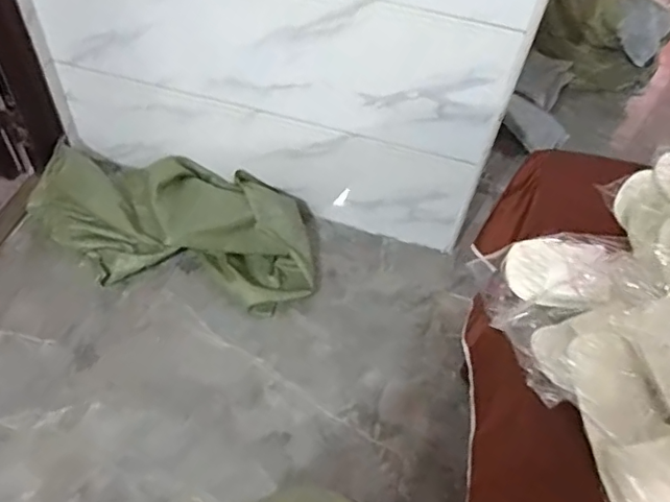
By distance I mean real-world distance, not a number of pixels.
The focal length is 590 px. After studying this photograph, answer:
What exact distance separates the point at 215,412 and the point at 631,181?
3.717 feet

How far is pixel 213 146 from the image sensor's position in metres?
1.887

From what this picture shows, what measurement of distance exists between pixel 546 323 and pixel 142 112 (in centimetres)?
149.4

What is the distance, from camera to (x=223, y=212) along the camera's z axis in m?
1.777

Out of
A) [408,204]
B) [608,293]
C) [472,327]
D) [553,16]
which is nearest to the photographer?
[608,293]

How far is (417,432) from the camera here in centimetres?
164.9

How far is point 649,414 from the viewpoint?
0.733 metres

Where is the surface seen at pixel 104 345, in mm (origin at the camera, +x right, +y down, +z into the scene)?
(-662, 273, 1681)

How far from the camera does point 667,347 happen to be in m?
0.716

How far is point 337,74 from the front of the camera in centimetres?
159.2

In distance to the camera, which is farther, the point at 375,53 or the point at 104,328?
the point at 104,328

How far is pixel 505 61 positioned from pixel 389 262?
807 millimetres

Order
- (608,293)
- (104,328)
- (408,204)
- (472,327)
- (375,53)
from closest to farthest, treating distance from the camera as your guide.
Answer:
1. (608,293)
2. (472,327)
3. (375,53)
4. (104,328)
5. (408,204)

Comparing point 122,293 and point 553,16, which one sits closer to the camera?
point 122,293

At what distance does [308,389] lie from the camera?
169.3 cm

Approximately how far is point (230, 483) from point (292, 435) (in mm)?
222

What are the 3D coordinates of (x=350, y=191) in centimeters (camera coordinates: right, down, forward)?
(5.0, -19.6, 192.9)

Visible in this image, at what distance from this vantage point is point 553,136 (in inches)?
99.48

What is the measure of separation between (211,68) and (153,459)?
1080mm

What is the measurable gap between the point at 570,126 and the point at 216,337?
1903 millimetres

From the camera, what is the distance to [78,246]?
5.945 feet

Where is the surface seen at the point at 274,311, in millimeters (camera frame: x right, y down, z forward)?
(-186, 187, 1810)
